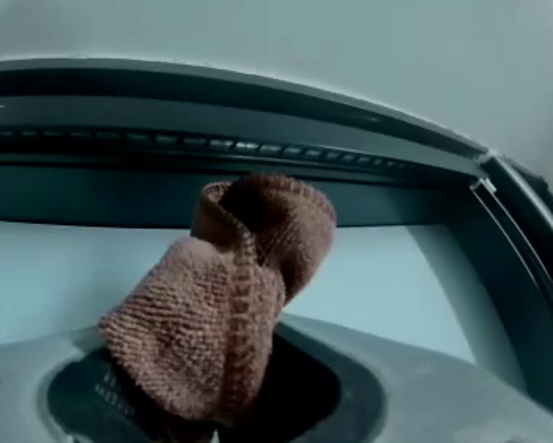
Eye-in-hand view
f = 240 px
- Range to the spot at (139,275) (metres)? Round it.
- 0.14 metres, roughly.
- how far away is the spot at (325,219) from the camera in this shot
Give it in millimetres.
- About 87 millimetres from the camera.
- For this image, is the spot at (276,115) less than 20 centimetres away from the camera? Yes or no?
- Yes
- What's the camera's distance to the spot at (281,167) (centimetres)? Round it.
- Roughly 15 centimetres.
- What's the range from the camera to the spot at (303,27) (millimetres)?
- I'd estimate 167 millimetres.
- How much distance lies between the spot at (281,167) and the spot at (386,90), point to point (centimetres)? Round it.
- Somewhere around 18 centimetres.
